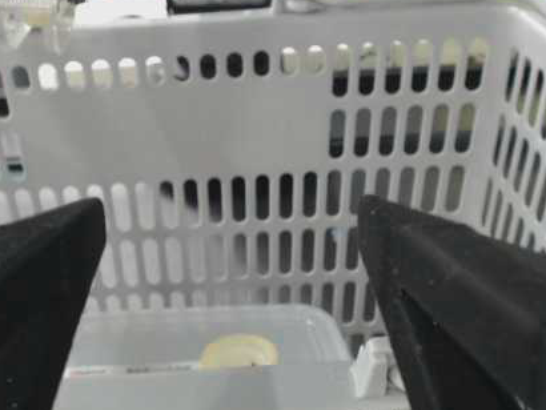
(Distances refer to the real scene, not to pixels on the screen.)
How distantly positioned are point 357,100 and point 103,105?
0.451 ft

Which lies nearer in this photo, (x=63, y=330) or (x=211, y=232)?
(x=63, y=330)

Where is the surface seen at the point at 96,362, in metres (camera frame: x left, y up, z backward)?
(0.094, -0.085, -0.460)

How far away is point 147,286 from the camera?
0.506 metres

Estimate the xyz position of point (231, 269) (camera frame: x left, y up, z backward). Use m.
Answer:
(0.025, -0.038, -0.506)

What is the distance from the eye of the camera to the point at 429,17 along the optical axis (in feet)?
1.470

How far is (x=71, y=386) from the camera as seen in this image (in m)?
0.220

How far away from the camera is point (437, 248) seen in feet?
0.386

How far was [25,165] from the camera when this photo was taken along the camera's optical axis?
46.9cm

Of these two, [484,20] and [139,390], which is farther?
[484,20]

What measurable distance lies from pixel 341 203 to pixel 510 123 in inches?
4.04

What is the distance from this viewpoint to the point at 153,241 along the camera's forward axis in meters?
0.511

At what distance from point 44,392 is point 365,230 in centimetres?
6.0

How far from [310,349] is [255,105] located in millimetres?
133

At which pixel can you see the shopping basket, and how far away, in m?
(433, 40), 0.455 m

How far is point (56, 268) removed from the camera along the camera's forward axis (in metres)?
0.125

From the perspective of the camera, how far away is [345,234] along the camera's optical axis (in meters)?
0.510

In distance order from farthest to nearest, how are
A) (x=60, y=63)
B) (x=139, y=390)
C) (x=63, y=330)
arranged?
1. (x=60, y=63)
2. (x=139, y=390)
3. (x=63, y=330)
